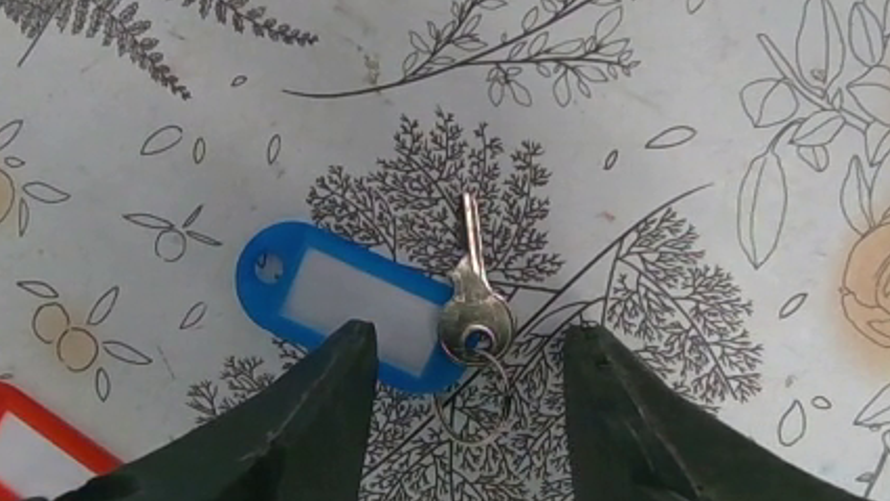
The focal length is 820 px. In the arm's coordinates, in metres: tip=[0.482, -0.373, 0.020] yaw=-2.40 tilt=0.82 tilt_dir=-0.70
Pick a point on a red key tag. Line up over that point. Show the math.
Red key tag: at (7, 443)
Spot straight below the gripper: (468, 336)
Gap right in the image ≈ -0.100 m
Gap up in the image ≈ -0.026 m
Image right, in the arm's axes = (cos(yaw), sin(yaw)) = (cos(-2.40), sin(-2.40)) = (-0.737, -0.675)
Image up, in the arm's axes = (-sin(yaw), cos(yaw)) = (0.675, -0.737)
Move = gap right × image right + gap up × image up = -0.100 × (-0.737, -0.675) + (-0.026) × (0.675, -0.737) = (0.056, 0.087) m
New position = tip + move = (0.482, -0.373) + (0.056, 0.087) = (0.538, -0.286) m
Length of the move = √(0.056² + 0.087²) = 0.103 m
Already lined up (within 0.02 m)? 0.103 ≥ 0.02, so no
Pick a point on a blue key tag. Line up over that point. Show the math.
Blue key tag: at (304, 279)
Spot straight below the gripper: (468, 336)
Gap right in the image ≈ -0.032 m
Gap up in the image ≈ 0.010 m
Image right, in the arm's axes = (cos(yaw), sin(yaw)) = (cos(-2.40), sin(-2.40)) = (-0.737, -0.675)
Image up, in the arm's axes = (-sin(yaw), cos(yaw)) = (0.675, -0.737)
Move = gap right × image right + gap up × image up = -0.032 × (-0.737, -0.675) + 0.010 × (0.675, -0.737) = (0.030, 0.014) m
New position = tip + move = (0.482, -0.373) + (0.030, 0.014) = (0.512, -0.359) m
Length of the move = √(0.030² + 0.014²) = 0.033 m
Already lined up (within 0.02 m)? 0.033 ≥ 0.02, so no
